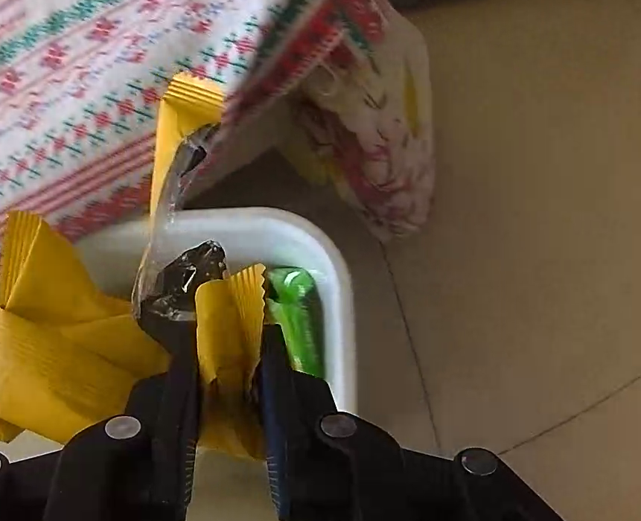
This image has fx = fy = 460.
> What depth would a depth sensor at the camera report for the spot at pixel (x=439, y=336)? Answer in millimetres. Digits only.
470
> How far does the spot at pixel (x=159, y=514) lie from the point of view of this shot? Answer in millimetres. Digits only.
64
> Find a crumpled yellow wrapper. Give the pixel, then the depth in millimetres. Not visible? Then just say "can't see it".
(x=228, y=333), 107 mm
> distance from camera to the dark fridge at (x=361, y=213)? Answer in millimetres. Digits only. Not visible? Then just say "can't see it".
can't see it
